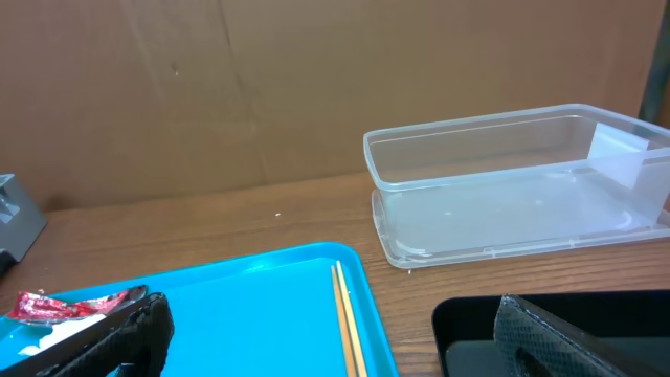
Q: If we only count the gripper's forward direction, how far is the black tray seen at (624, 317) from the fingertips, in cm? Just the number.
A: 12.2
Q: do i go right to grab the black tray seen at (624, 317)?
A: yes
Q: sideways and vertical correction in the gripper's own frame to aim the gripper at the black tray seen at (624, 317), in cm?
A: right by 22.2, then down by 12.6
